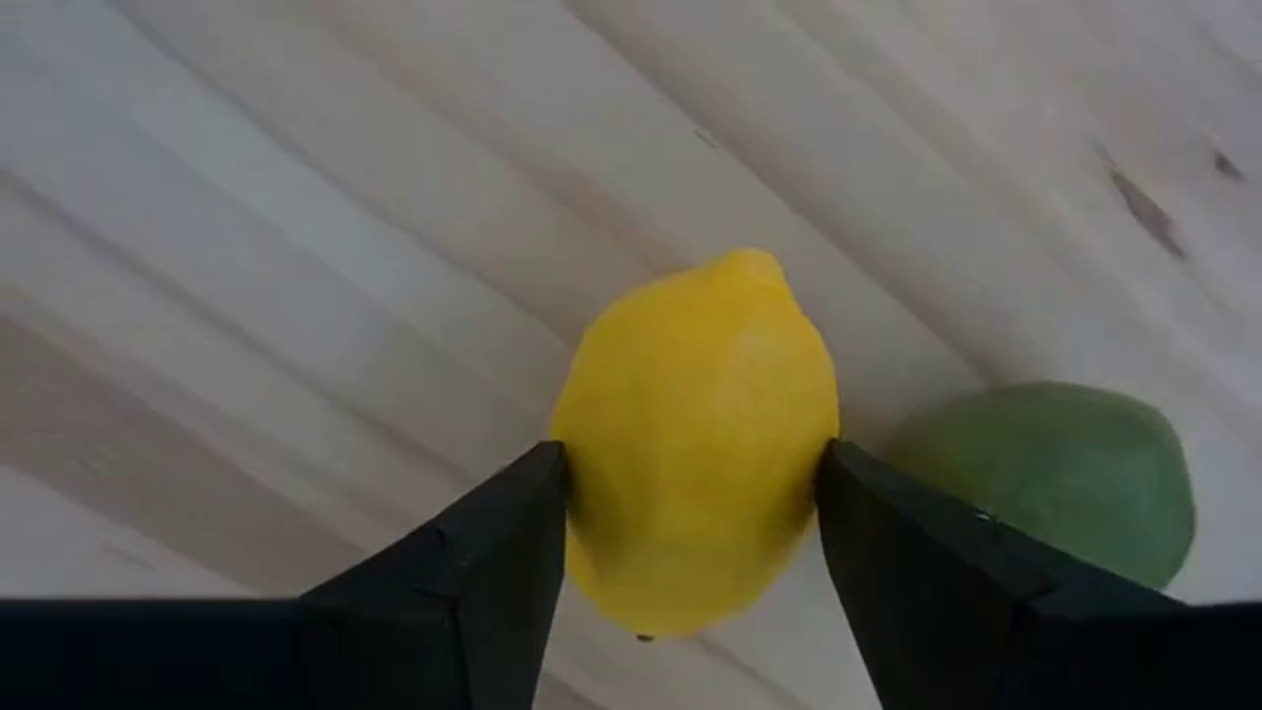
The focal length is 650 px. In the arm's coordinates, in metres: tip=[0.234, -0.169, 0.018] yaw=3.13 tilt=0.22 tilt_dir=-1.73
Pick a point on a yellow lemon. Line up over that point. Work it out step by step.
Yellow lemon: at (693, 438)
Where the gripper would land: (702, 467)
Offset right in the image ~ -0.003 m
Offset up in the image ~ 0.009 m
Image right, in the arm's axes = (cos(yaw), sin(yaw)) = (cos(3.13), sin(3.13)) = (-1.000, 0.012)
Image up, in the arm's axes = (-sin(yaw), cos(yaw)) = (-0.012, -1.000)
Move = offset right * image right + offset up * image up = -0.003 * (-1.000, 0.012) + 0.009 * (-0.012, -1.000) = (0.003, -0.009) m
Goal = tip + move = (0.234, -0.169) + (0.003, -0.009) = (0.237, -0.178) m
Distance to move = sqrt(0.003**2 + (-0.009)**2) = 0.009 m
Already lined up (within 0.02 m)? 0.009 < 0.02, so yes
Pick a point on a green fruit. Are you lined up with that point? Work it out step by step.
Green fruit: at (1063, 476)
Where the gripper would land: (702, 467)
Offset right in the image ~ 0.057 m
Offset up in the image ~ 0.002 m
Image right, in the arm's axes = (cos(yaw), sin(yaw)) = (cos(3.13), sin(3.13)) = (-1.000, 0.012)
Image up, in the arm's axes = (-sin(yaw), cos(yaw)) = (-0.012, -1.000)
Move = offset right * image right + offset up * image up = 0.057 * (-1.000, 0.012) + 0.002 * (-0.012, -1.000) = (-0.057, -0.001) m
Goal = tip + move = (0.234, -0.169) + (-0.057, -0.001) = (0.177, -0.170) m
Distance to move = sqrt((-0.057)**2 + (-0.001)**2) = 0.057 m
Lined up (within 0.02 m)? 0.057 >= 0.02, so no
